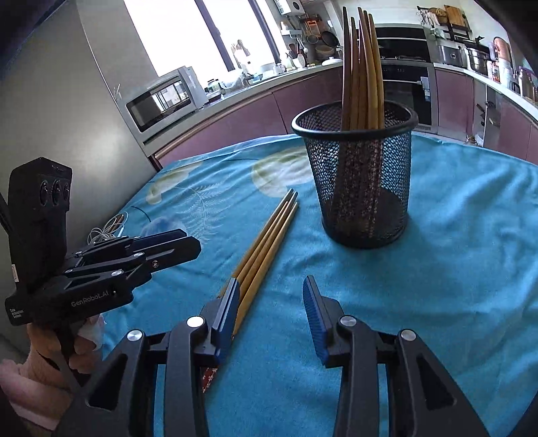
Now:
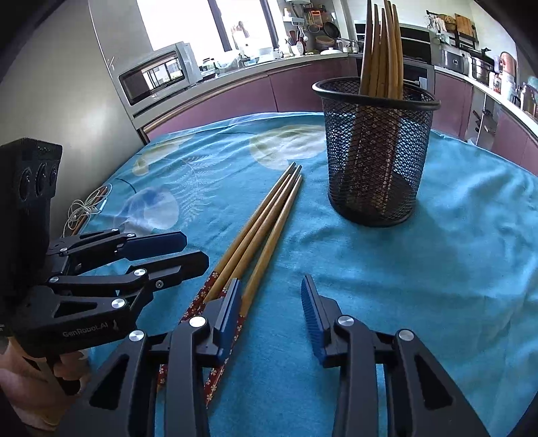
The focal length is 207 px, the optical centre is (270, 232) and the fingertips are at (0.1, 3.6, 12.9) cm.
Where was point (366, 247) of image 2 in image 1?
[355, 271]
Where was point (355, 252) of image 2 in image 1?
[344, 276]
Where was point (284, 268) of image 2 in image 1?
[278, 293]
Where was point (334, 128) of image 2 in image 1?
[319, 160]
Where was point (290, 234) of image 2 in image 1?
[285, 261]
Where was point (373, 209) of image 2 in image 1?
[360, 233]
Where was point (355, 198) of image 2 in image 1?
[344, 224]
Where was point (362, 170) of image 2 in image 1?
[349, 197]
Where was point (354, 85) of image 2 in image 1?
[336, 111]
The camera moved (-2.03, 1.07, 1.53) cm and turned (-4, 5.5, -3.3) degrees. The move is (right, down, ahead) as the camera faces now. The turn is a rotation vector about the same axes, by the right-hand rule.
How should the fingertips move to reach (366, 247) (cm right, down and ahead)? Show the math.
Match in image 1: (355, 271)
Lens distortion: small
Corrected for the turn = (355, 271) rotated by (4, -5.5, 3.3) degrees = (330, 259)
Shift in x = 330 - 366 = -36 px
Pixels from centre = 330 - 270 = 60 px
Depth = (focal length * move right - pixels from centre * move ahead) / shift = (207 * (-2.03) - 60 * 1.53) / (-36) = (-420.21 - 91.8) / (-36) = -512.01 / (-36) = 14.2 cm
Right of the camera ~ 7.1 cm
Down from the camera ~ 1.1 cm
Offset = (right, down, depth) - fingertips = (7.1, 1.1, 14.2) - (0.1, 3.6, 12.9) = (7.0, -2.5, 1.3) cm
If I closed now, would that point be between the fingertips? no
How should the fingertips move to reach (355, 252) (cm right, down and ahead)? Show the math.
Match in image 1: (344, 276)
Lens distortion: small
Corrected for the turn = (344, 276) rotated by (4, -5.5, 3.3) degrees = (319, 264)
Shift in x = 319 - 355 = -36 px
Pixels from centre = 319 - 270 = 49 px
Depth = (focal length * move right - pixels from centre * move ahead) / shift = (207 * (-2.03) - 49 * 1.53) / (-36) = (-420.21 - 74.97) / (-36) = -495.18 / (-36) = 13.8 cm
Right of the camera ~ 6.0 cm
Down from the camera ~ 1.4 cm
Offset = (right, down, depth) - fingertips = (6.0, 1.4, 13.8) - (0.1, 3.6, 12.9) = (5.9, -2.2, 0.9) cm
If I closed now, would that point be between the fingertips? no
